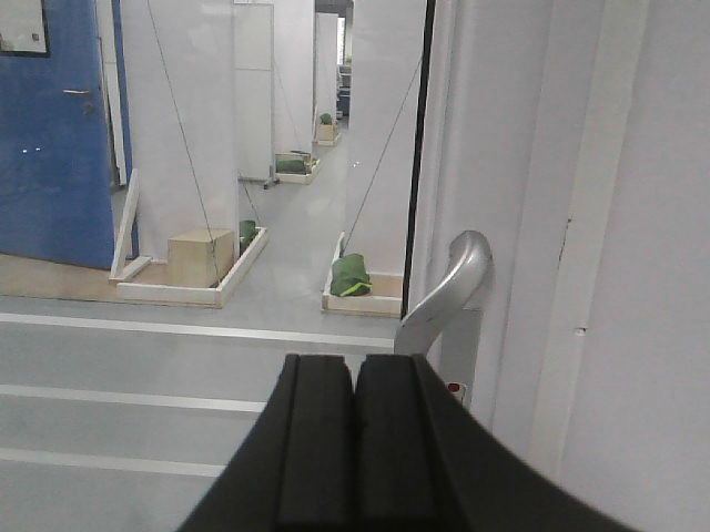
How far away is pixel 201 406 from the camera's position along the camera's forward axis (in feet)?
1.541

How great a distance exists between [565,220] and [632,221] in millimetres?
45

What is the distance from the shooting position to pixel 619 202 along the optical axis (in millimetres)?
382

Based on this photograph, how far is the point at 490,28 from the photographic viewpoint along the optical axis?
0.360 m

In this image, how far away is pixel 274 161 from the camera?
0.426 meters

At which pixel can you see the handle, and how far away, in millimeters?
(449, 294), 369 millimeters

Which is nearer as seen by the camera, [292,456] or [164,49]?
[292,456]

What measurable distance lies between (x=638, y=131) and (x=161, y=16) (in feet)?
1.117

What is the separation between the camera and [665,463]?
17.49 inches

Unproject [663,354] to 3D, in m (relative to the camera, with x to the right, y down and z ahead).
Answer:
(0.232, 0.079, 0.416)

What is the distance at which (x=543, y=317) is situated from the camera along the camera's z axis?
408mm

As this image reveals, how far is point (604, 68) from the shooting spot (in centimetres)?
36.0

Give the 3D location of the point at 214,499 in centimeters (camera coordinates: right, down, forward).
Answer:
(-1.9, 3.3, 7.4)

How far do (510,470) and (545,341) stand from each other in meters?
0.360

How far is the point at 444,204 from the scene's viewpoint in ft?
1.262

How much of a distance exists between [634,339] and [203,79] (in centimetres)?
37.4

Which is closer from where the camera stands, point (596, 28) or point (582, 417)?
point (596, 28)

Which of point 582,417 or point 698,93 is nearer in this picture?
point 698,93
